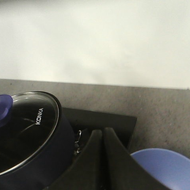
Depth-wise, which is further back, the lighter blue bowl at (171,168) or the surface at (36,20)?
the surface at (36,20)
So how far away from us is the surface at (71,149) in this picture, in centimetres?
34.7 cm
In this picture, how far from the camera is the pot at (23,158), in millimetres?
276 mm
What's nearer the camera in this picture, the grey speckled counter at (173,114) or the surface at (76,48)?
the grey speckled counter at (173,114)
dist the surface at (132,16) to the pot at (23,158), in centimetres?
33.6 cm
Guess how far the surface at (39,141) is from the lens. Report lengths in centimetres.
29.1 cm
